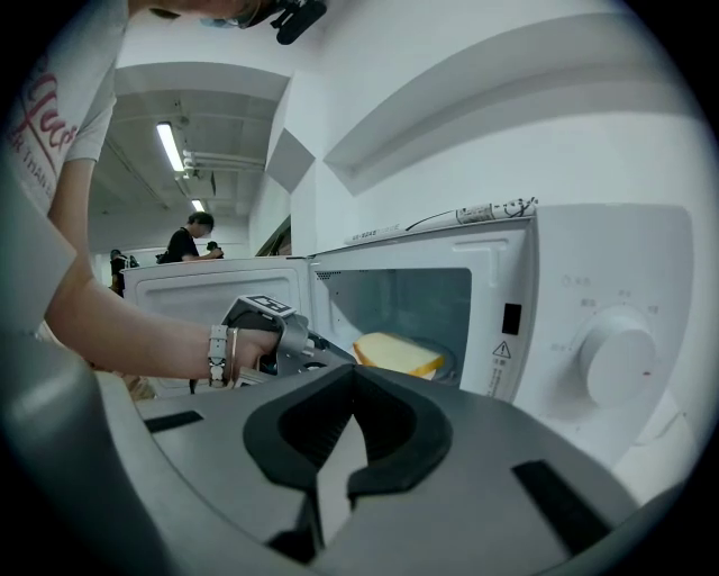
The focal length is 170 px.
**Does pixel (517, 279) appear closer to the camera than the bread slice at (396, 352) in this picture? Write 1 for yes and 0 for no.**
1

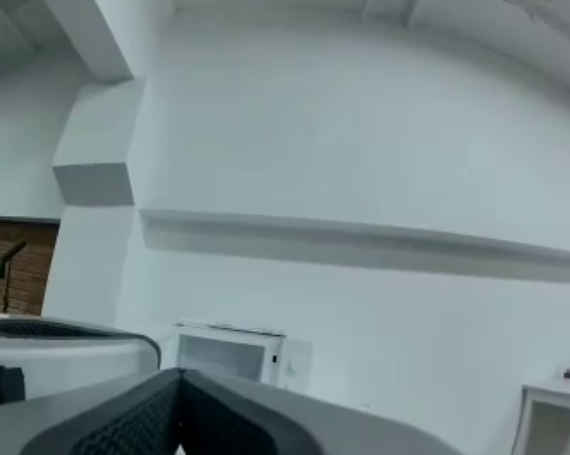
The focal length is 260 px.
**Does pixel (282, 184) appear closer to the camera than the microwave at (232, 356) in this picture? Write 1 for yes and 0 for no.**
0

